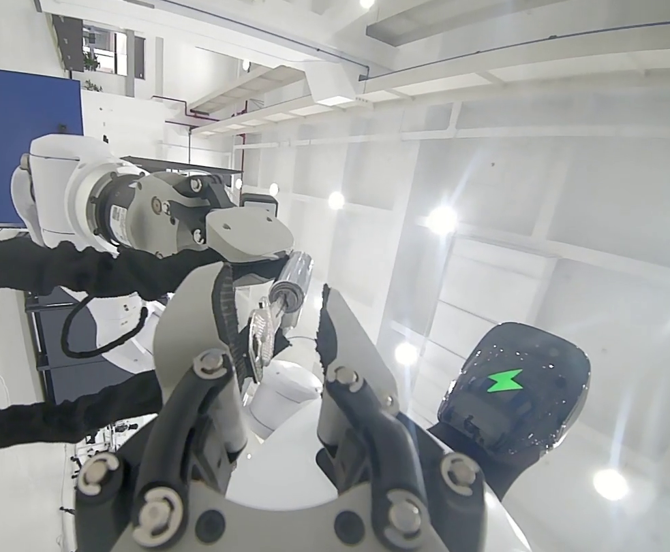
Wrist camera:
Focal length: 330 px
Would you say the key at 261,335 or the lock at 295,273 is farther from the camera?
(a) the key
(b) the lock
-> (b)
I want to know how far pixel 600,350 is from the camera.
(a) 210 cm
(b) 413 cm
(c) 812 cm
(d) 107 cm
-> (b)
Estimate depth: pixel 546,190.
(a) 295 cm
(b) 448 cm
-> (b)
